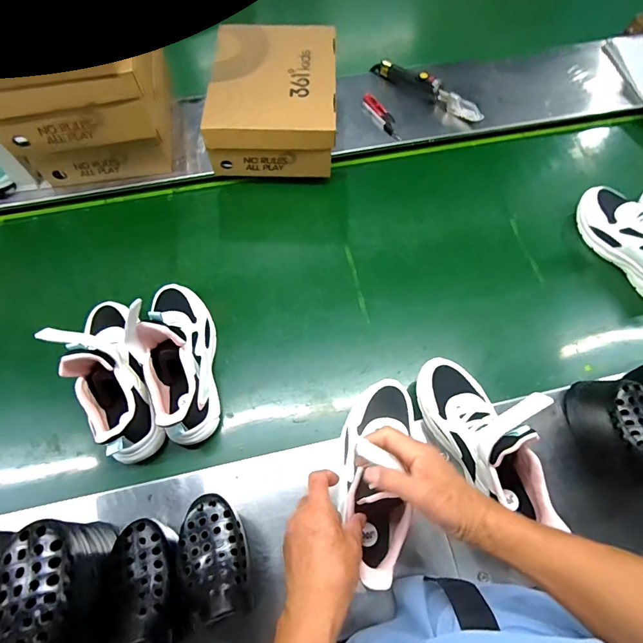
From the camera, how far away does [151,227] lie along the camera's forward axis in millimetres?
772

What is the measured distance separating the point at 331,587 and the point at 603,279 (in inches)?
28.29

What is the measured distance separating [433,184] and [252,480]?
66.9 centimetres

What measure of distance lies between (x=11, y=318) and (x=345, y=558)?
690 millimetres

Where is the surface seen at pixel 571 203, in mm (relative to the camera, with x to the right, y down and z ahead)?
(511, -240, 792)

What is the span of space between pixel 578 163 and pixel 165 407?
3.148 feet

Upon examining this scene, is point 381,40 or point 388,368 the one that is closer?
point 388,368

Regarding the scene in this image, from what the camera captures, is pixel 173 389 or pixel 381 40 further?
pixel 381 40

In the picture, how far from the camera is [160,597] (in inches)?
15.83

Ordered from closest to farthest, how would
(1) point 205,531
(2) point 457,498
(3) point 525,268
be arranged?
(2) point 457,498
(1) point 205,531
(3) point 525,268

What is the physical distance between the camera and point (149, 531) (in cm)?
44.4

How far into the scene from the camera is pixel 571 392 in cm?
58.9

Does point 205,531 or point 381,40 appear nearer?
point 205,531

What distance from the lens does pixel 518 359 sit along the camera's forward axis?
0.668 m

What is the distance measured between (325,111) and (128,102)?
323mm

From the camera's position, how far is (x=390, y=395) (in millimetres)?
559

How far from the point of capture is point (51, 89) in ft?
1.830

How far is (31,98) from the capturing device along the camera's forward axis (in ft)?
1.845

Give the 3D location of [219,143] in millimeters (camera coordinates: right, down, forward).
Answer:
(-184, -321, 699)

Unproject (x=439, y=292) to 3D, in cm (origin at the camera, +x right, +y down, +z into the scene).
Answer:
(22.1, -5.5, 72.8)

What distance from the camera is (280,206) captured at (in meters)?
0.804

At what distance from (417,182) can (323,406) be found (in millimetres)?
517

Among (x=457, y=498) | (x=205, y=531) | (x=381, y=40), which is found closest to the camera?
(x=457, y=498)
